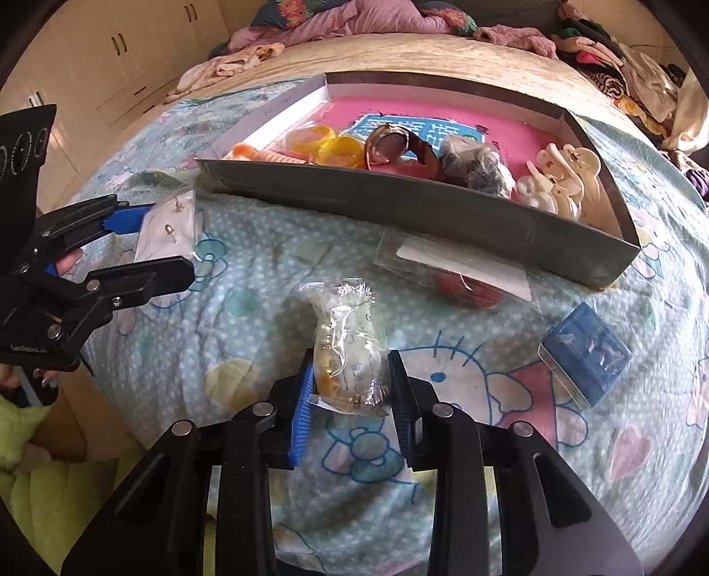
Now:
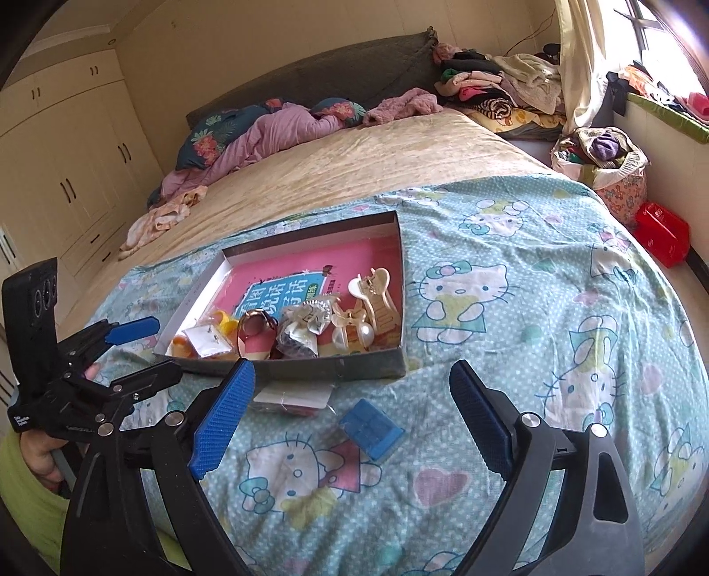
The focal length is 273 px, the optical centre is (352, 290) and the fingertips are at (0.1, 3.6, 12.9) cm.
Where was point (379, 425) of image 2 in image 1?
[613, 349]
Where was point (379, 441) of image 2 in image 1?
[616, 374]
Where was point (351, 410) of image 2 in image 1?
[569, 315]
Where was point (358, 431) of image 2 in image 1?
[588, 353]
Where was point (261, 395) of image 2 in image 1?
[407, 250]
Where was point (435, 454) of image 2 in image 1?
[637, 408]
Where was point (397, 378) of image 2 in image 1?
[596, 290]
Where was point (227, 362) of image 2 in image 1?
[346, 172]
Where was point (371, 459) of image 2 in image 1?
[580, 400]
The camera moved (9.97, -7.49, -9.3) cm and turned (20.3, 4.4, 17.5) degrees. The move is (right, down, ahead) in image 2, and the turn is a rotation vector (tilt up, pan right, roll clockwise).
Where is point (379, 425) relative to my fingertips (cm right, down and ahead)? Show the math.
Same point in image 1: (613, 349)
Lens distortion: too large to triangulate
Estimated depth ≈ 17.1 cm
Right of the camera ≈ 1.9 cm
Down from the camera ≈ 9.3 cm
From the fingertips = (right, down, depth) - fingertips = (1.9, 9.3, 17.1) - (0.1, 3.6, 12.9) = (1.8, 5.7, 4.2) cm
If I closed now, would that point be between the fingertips? no
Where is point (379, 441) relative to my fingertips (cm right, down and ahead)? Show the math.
Same point in image 1: (616, 374)
Lens distortion: too large to triangulate
Estimated depth ≈ 16.1 cm
Right of the camera ≈ 1.8 cm
Down from the camera ≈ 10.0 cm
From the fingertips = (right, down, depth) - fingertips = (1.8, 10.0, 16.1) - (0.1, 3.6, 12.9) = (1.7, 6.4, 3.2) cm
If I closed now, would that point be between the fingertips? no
